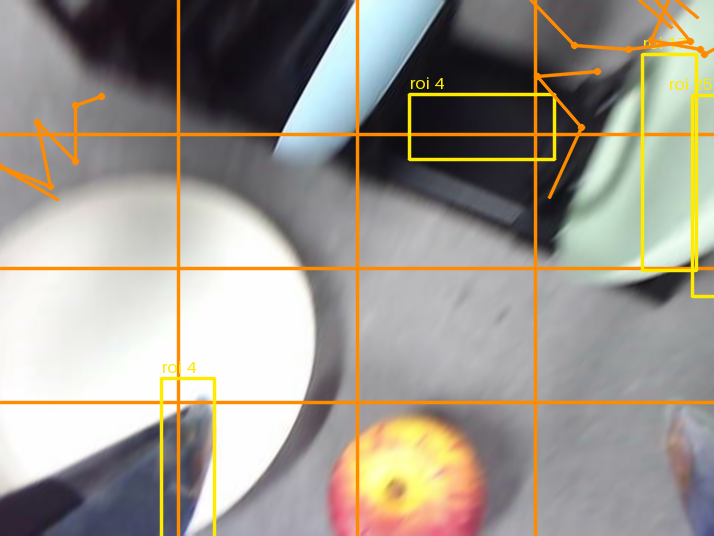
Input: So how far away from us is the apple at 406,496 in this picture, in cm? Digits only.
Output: 27.9
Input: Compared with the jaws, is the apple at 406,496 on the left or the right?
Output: left
